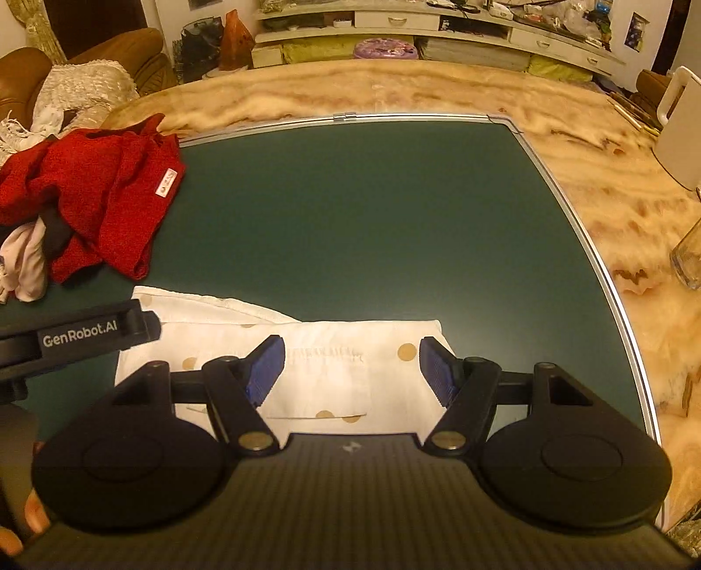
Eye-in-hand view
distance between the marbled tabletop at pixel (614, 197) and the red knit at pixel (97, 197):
26.9 inches
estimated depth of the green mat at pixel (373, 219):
12.6 inches
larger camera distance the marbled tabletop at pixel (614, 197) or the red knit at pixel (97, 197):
the marbled tabletop
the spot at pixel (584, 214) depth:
13.5 inches
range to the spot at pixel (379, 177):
13.9 inches
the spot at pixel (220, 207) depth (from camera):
13.2 inches
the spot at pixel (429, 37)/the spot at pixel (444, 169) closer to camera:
the spot at pixel (444, 169)
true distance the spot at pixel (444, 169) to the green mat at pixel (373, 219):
4.7 inches
